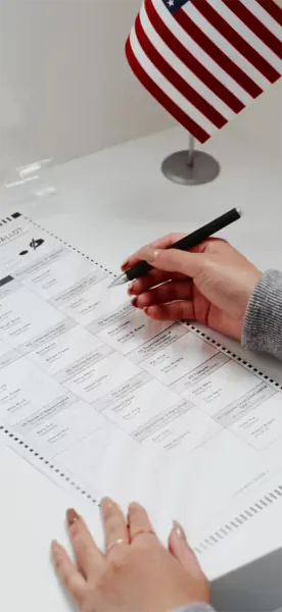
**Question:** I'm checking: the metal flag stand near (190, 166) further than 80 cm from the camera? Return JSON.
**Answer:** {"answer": true}

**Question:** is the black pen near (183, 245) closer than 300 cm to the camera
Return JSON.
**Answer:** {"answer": true}

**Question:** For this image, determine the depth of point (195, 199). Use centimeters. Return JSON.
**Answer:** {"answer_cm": 145}

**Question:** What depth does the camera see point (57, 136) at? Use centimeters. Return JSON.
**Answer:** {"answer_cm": 148}

